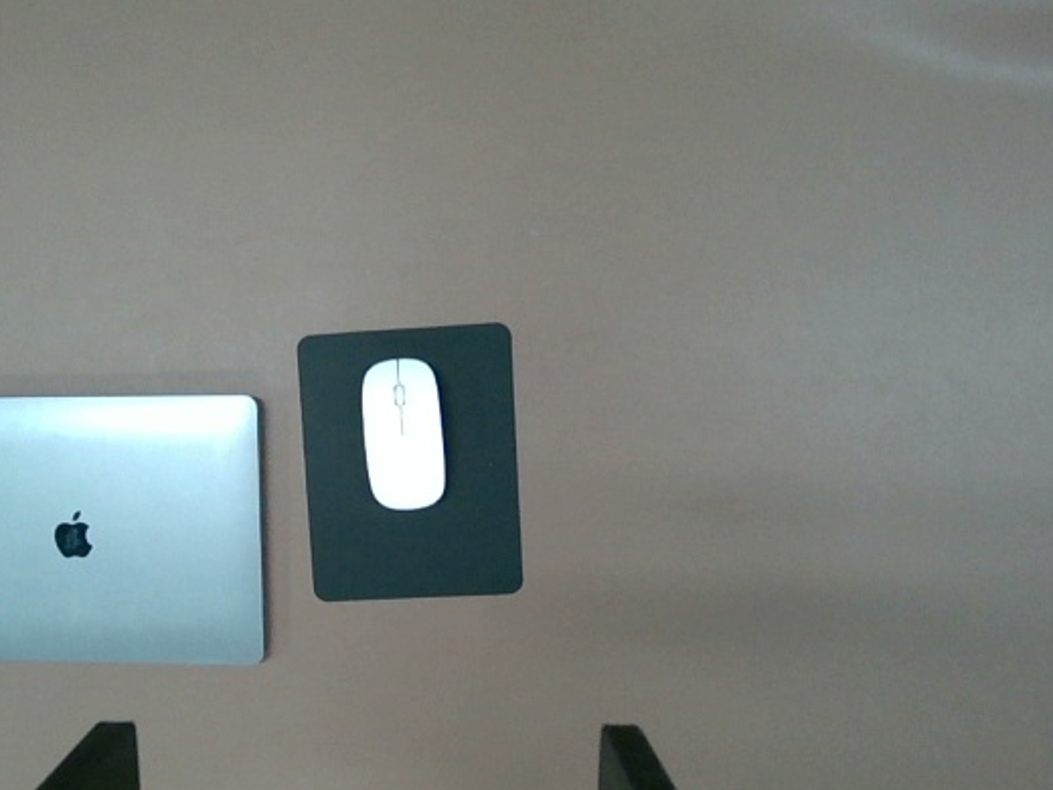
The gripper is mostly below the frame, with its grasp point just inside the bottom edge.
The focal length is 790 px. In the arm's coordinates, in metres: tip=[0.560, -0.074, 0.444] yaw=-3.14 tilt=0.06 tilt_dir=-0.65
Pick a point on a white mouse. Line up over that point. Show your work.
White mouse: at (399, 387)
Where the gripper would land: (434, 520)
Error right in the image ≈ -0.025 m
Error up in the image ≈ 0.102 m
Image right, in the arm's axes = (cos(yaw), sin(yaw)) = (cos(-3.14), sin(-3.14)) = (-1.000, -0.002)
Image up, in the arm's axes = (-sin(yaw), cos(yaw)) = (0.002, -1.000)
Move = error right * image right + error up * image up = -0.025 * (-1.000, -0.002) + 0.102 * (0.002, -1.000) = (0.025, -0.102) m
Target = tip + move = (0.560, -0.074) + (0.025, -0.102) = (0.585, -0.176) m
Length of the move = sqrt(0.025^2 + (-0.102)^2) = 0.105 m
Lined up to begin with (within 0.02 m)? 0.105 >= 0.02, so no
